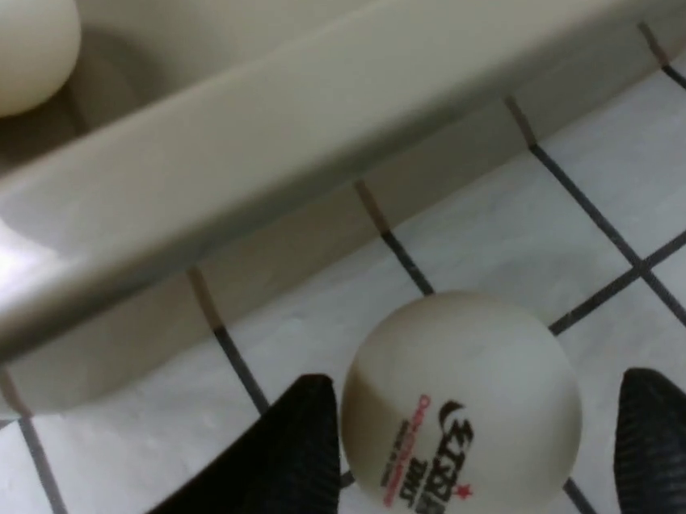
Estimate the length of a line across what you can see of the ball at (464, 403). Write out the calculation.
True size ≈ 3.6 cm
Edge pixels: (342, 403), (580, 403)
Size in the image = 580 - 342 = 238 px
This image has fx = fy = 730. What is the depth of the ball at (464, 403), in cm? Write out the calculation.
Depth = focal length × true size / size in the image = 730 × 3.6 / 238 = 11.0 cm
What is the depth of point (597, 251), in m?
0.152
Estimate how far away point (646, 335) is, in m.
0.144
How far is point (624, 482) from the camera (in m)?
0.112
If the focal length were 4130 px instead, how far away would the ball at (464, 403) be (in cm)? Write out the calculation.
Depth = focal length × true size / size in the image = 4130 × 3.6 / 238 = 62.5 cm
